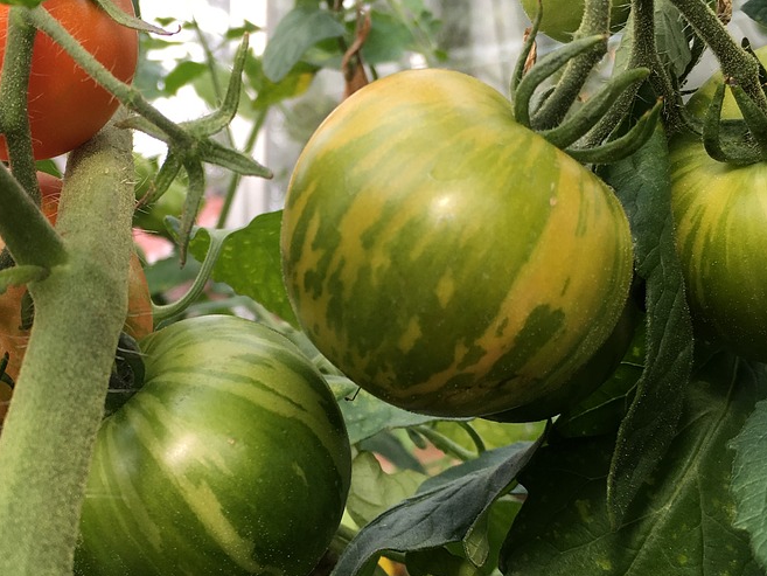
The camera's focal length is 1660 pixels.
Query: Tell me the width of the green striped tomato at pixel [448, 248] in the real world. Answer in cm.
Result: 7.0 centimeters
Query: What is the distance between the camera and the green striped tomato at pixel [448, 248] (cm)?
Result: 32.3 centimeters
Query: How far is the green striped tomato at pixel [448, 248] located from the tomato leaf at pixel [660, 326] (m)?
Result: 0.053 meters
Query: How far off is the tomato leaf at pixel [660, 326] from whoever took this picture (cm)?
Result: 34.5 centimeters
